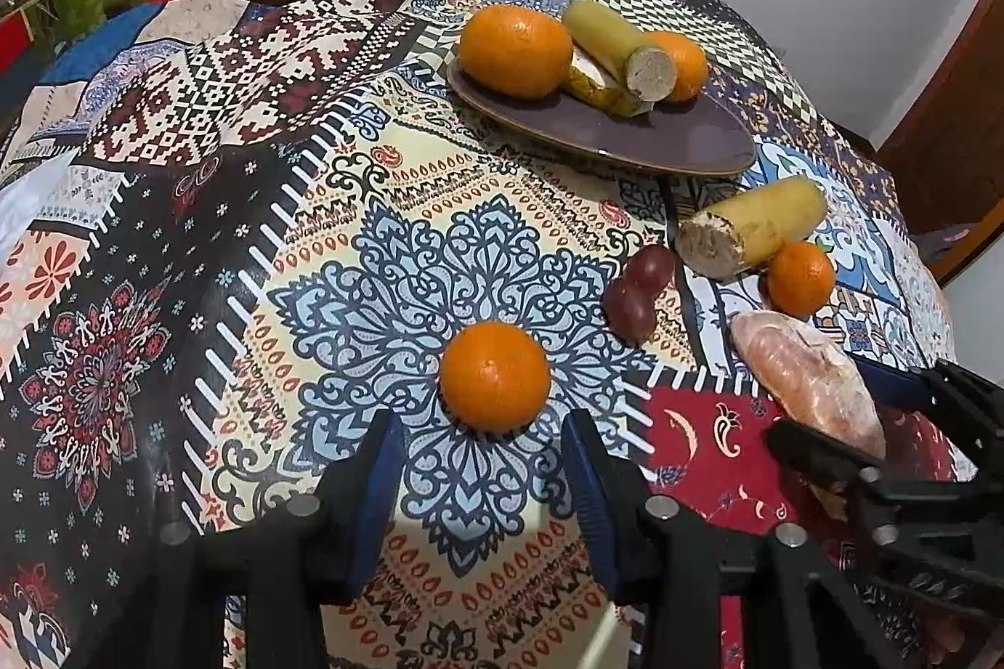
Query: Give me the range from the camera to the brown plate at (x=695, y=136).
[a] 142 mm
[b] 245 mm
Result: [b]
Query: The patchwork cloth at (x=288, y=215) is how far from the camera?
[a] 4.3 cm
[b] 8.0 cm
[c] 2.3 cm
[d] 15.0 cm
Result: [d]
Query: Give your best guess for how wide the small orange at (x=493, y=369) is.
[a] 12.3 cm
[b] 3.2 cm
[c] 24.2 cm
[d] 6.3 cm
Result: [b]
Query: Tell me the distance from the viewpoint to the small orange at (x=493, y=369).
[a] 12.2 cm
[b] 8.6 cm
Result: [a]
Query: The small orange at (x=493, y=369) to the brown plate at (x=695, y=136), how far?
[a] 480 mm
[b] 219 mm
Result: [b]
